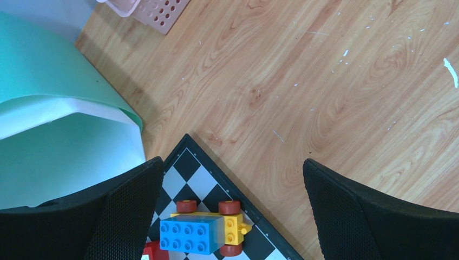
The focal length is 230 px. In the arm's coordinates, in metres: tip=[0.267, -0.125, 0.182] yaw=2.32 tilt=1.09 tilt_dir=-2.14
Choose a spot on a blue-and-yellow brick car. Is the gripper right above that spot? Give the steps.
Blue-and-yellow brick car: pixel (208, 227)
Spot straight below the gripper: (289, 166)
Offset right in the picture ≈ -0.066 m
Offset up in the picture ≈ -0.066 m
Picture right, in the arm's axes = (cos(yaw), sin(yaw)) = (cos(2.32), sin(2.32)) = (-0.681, 0.732)
Picture up, in the arm's axes = (-sin(yaw), cos(yaw)) = (-0.732, -0.681)
Move = offset right × picture right + offset up × picture up = -0.066 × (-0.681, 0.732) + (-0.066) × (-0.732, -0.681) = (0.093, -0.003) m
Goal = tip + move = (0.267, -0.125) + (0.093, -0.003) = (0.360, -0.128) m
Distance to move = √(0.093² + (-0.003)²) = 0.093 m
Lined up (within 0.02 m)? 0.093 ≥ 0.02, so no
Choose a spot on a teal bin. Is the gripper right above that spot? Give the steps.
Teal bin: pixel (54, 108)
Spot straight below the gripper: (289, 166)
Offset right in the picture ≈ -0.223 m
Offset up in the picture ≈ 0.057 m
Picture right, in the arm's axes = (cos(yaw), sin(yaw)) = (cos(2.32), sin(2.32)) = (-0.681, 0.732)
Picture up, in the arm's axes = (-sin(yaw), cos(yaw)) = (-0.732, -0.681)
Move = offset right × picture right + offset up × picture up = -0.223 × (-0.681, 0.732) + 0.057 × (-0.732, -0.681) = (0.110, -0.202) m
Goal = tip + move = (0.267, -0.125) + (0.110, -0.202) = (0.377, -0.327) m
Distance to move = √(0.110² + (-0.202)²) = 0.230 m
Lined up (within 0.02 m)? 0.230 ≥ 0.02, so no
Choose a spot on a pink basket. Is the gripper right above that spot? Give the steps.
Pink basket: pixel (151, 11)
Spot straight below the gripper: (289, 166)
Offset right in the picture ≈ -0.191 m
Offset up in the picture ≈ 0.232 m
Picture right, in the arm's axes = (cos(yaw), sin(yaw)) = (cos(2.32), sin(2.32)) = (-0.681, 0.732)
Picture up, in the arm's axes = (-sin(yaw), cos(yaw)) = (-0.732, -0.681)
Move = offset right × picture right + offset up × picture up = -0.191 × (-0.681, 0.732) + 0.232 × (-0.732, -0.681) = (-0.040, -0.298) m
Goal = tip + move = (0.267, -0.125) + (-0.040, -0.298) = (0.227, -0.423) m
Distance to move = √((-0.040)² + (-0.298)²) = 0.301 m
Lined up (within 0.02 m)? 0.301 ≥ 0.02, so no
